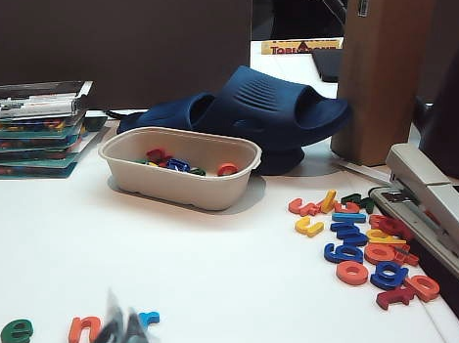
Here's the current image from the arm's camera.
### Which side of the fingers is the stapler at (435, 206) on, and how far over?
It's 24.1 centimetres to the right.

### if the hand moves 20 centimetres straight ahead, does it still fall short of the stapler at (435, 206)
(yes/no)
Yes.

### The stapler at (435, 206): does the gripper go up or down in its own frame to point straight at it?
Shift down.

